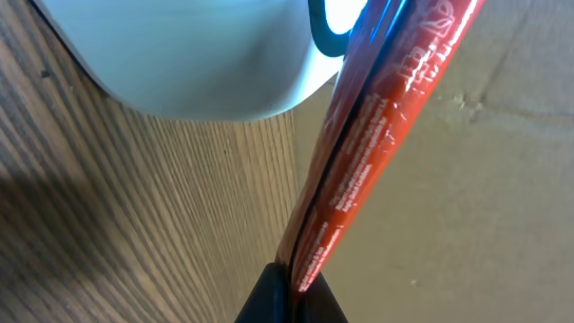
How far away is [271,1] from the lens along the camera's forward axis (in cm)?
7.4

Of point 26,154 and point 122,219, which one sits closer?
point 26,154

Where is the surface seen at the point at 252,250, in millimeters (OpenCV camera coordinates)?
(-22, 58, 225)

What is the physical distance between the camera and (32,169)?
0.09 m

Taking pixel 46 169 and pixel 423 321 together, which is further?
pixel 423 321

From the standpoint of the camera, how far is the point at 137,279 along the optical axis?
135 millimetres

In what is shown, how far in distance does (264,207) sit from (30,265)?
0.14 metres

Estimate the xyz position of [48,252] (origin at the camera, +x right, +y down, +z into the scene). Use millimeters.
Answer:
(-69, 26, 100)

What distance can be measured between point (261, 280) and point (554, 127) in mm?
196

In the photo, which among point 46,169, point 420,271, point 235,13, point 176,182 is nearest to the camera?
point 235,13

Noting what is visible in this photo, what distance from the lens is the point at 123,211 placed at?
122mm

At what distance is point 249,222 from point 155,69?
140 mm

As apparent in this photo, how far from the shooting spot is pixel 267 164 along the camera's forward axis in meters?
0.22

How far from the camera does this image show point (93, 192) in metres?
0.11

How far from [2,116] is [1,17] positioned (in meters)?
0.02

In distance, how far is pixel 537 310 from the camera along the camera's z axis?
0.27 meters

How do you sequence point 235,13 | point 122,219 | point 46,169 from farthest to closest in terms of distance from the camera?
1. point 122,219
2. point 46,169
3. point 235,13

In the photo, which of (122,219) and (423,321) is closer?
(122,219)

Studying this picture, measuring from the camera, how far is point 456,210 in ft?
0.82

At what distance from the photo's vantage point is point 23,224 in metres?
0.09

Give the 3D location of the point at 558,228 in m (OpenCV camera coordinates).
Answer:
(0.183, 0.045, 0.223)

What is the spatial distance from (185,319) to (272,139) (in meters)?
0.11

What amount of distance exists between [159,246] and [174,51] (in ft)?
0.30
